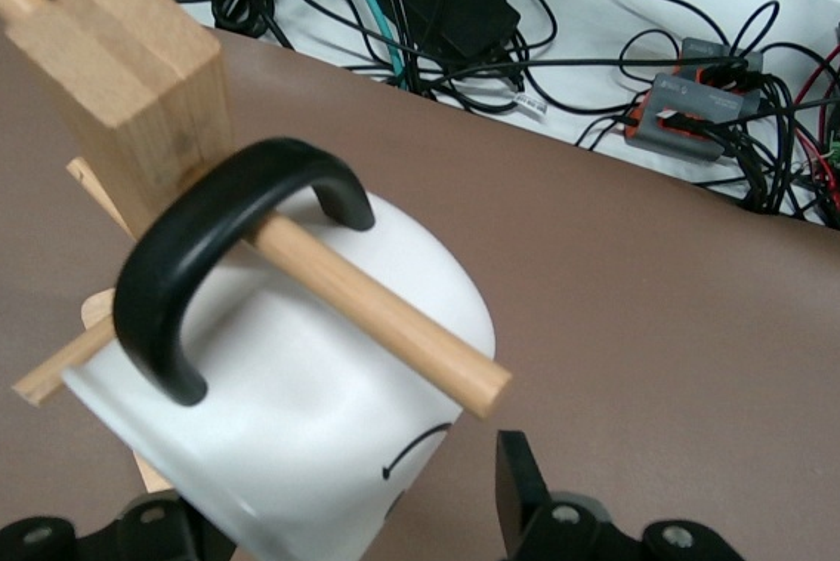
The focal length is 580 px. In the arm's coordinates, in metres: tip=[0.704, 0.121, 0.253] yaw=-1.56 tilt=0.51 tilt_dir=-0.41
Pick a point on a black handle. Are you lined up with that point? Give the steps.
Black handle: pixel (172, 259)
Where the gripper would land: (375, 474)
Offset right in the image ≈ -0.050 m
Offset up in the image ≈ 0.037 m
Image right, in the arm's axes = (cos(yaw), sin(yaw)) = (cos(-1.56), sin(-1.56)) = (0.011, -1.000)
Image up, in the arm's axes = (-sin(yaw), cos(yaw)) = (1.000, 0.011)
Move = offset right · image right + offset up · image up = -0.050 · (0.011, -1.000) + 0.037 · (1.000, 0.011) = (0.036, 0.050) m
New position = tip + move = (0.704, 0.121) + (0.036, 0.050) = (0.740, 0.171) m
Distance to move = √(0.036² + 0.050²) = 0.062 m
Lined up (within 0.02 m)? 0.062 ≥ 0.02, so no
